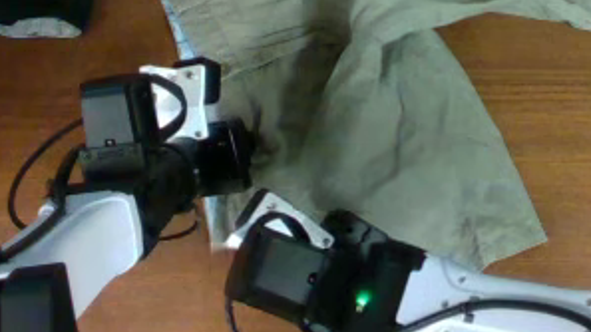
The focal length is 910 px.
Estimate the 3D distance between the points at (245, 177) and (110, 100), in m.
0.158
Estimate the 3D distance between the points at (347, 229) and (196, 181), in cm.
14.8
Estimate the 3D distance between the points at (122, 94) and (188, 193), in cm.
12.3
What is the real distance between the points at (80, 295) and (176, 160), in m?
0.248
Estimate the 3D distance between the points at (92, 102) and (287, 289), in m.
0.232
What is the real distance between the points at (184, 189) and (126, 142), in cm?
8.4
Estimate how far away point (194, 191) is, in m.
0.808
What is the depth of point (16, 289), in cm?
46.5
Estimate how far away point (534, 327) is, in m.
0.504
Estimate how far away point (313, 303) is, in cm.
63.1
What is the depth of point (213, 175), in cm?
83.0
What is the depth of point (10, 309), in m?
0.461
